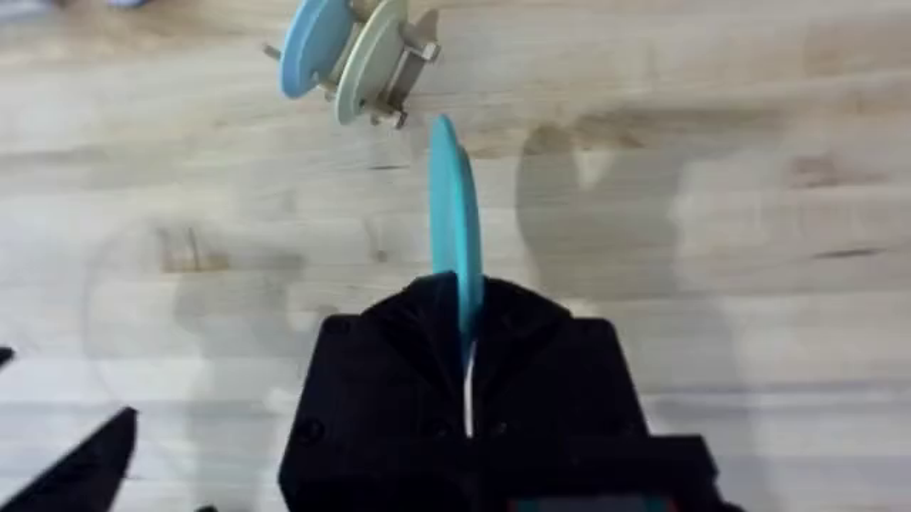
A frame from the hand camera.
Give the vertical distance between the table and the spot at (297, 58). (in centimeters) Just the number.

10.3

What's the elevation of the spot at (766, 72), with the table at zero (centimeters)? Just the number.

0.0

